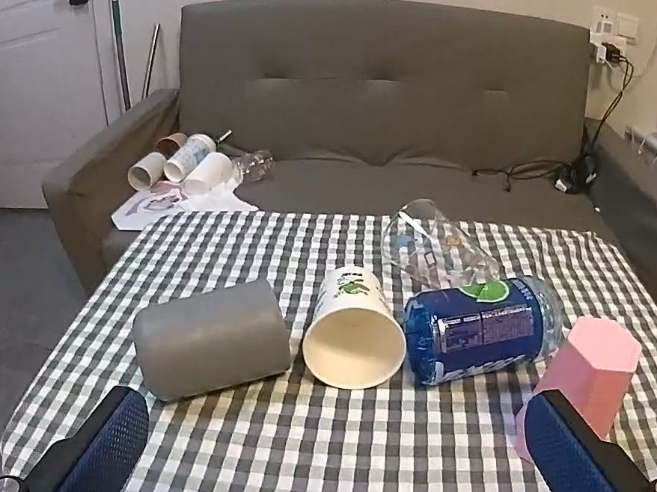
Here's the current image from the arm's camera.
Question: Estimate the bottle seen at x=479, y=328's real width, not how big it looks in the image. A rough figure will do. Reply in plain English.
Answer: It's about 65 mm across.

Question: What distance separates the white paper cup seen at x=354, y=345 from the camera? A rough figure will do. Reply in plain English.
Answer: It's about 330 mm away.

Question: What is the distance between the bottle seen at x=479, y=328 and the white paper cup seen at x=354, y=345, measured point to point? A rough figure will do. Reply in plain English.
Answer: My estimate is 90 mm.

Question: What is the distance between the camera and the bottle seen at x=479, y=328? A rough figure will do. Reply in plain English.
Answer: Approximately 309 mm.

